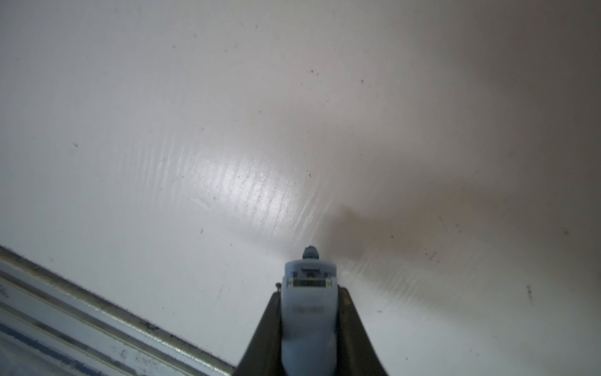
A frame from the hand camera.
Q1. Given the point at (190, 154) and the light-blue stapler at (309, 309), return the one farther from the camera.
a: the light-blue stapler at (309, 309) b: the point at (190, 154)
A1. b: the point at (190, 154)

Q2. Compute the depth of the point at (410, 240) in camera coordinates.
a: 17cm b: 12cm c: 23cm
A2. b: 12cm

Q3. How far is it from the light-blue stapler at (309, 309) over to the point at (92, 42)?
a: 16cm b: 28cm
A3. a: 16cm

Q4. Is the point at (92, 42) nearer to the point the photo was taken from than the point at (99, 196)?
a: No b: Yes
A4. b: Yes

Q5. what depth is the point at (418, 245) at
a: 7cm b: 12cm c: 30cm d: 19cm
A5. b: 12cm

Q6. Could you work out the distance between the point at (553, 175) and the point at (376, 289)?
a: 10cm b: 20cm c: 5cm d: 38cm
A6. a: 10cm

Q7. What depth does the camera see the point at (376, 289) at?
a: 13cm b: 26cm c: 108cm d: 53cm
A7. a: 13cm

